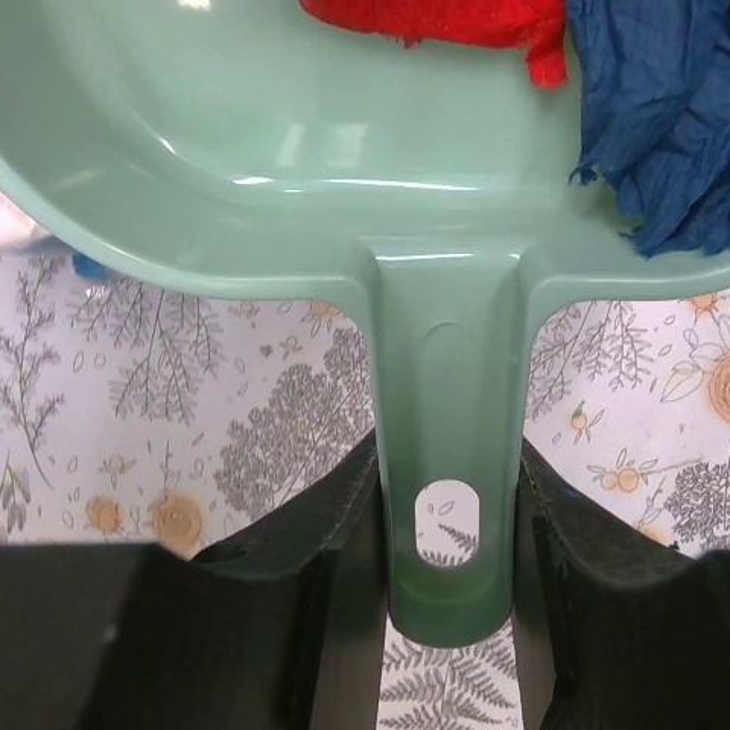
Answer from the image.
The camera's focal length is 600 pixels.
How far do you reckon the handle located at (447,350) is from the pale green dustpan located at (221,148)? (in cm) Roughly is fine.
6
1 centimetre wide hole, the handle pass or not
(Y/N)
N.
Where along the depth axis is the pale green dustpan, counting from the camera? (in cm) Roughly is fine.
12
